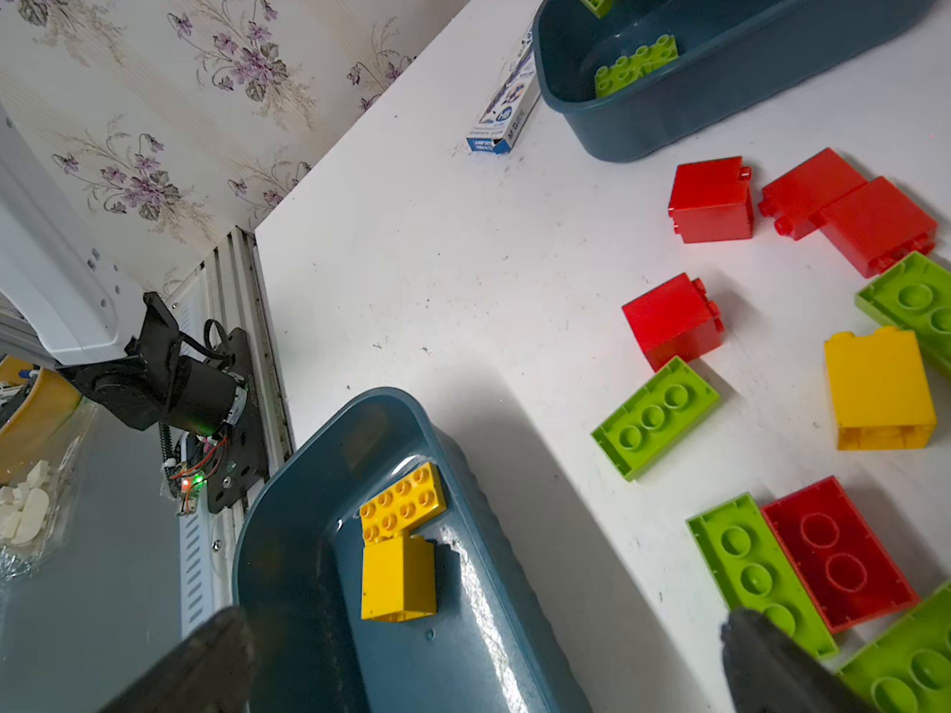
Horizontal move in the image needed to bring the yellow lego at x=881, y=399 to the yellow brick at x=407, y=505: left.
the depth move for the yellow lego at x=881, y=399 to reach the yellow brick at x=407, y=505, relative to the camera, is farther
